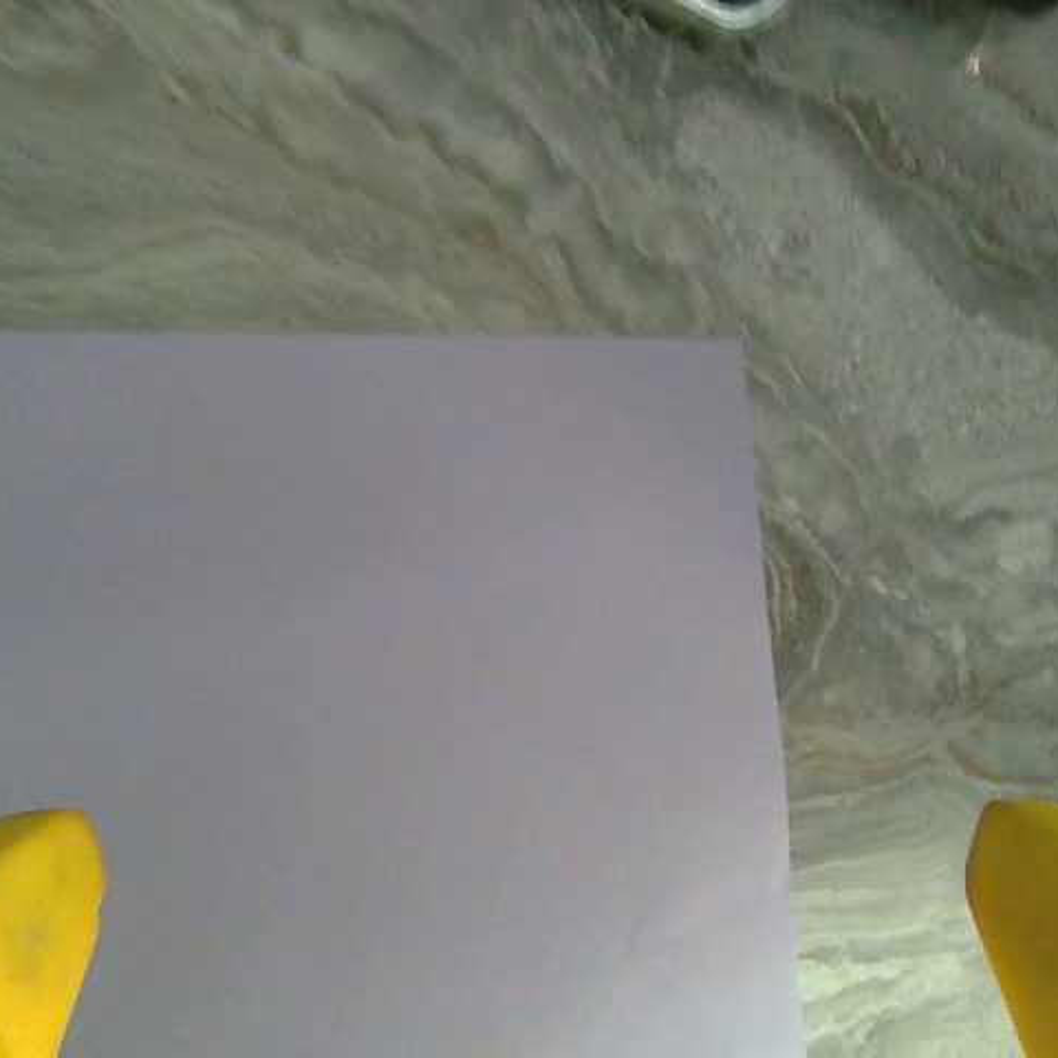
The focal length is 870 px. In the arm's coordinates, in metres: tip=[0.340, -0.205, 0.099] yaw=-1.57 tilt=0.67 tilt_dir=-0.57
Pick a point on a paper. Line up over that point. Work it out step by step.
Paper: at (378, 629)
Where the gripper would land: (364, 750)
Gap right in the image ≈ 0.002 m
Gap up in the image ≈ 0.023 m
Image right, in the arm's axes = (cos(yaw), sin(yaw)) = (cos(-1.57), sin(-1.57)) = (0.001, -1.000)
Image up, in the arm's axes = (-sin(yaw), cos(yaw)) = (1.000, 0.001)
Move = gap right · image right + gap up · image up = 0.002 · (0.001, -1.000) + 0.023 · (1.000, 0.001) = (0.023, -0.002) m
New position = tip + move = (0.340, -0.205) + (0.023, -0.002) = (0.363, -0.207) m
Length of the move = √(0.023² + (-0.002)²) = 0.023 m
Already lined up (within 0.02 m)? 0.023 ≥ 0.02, so no
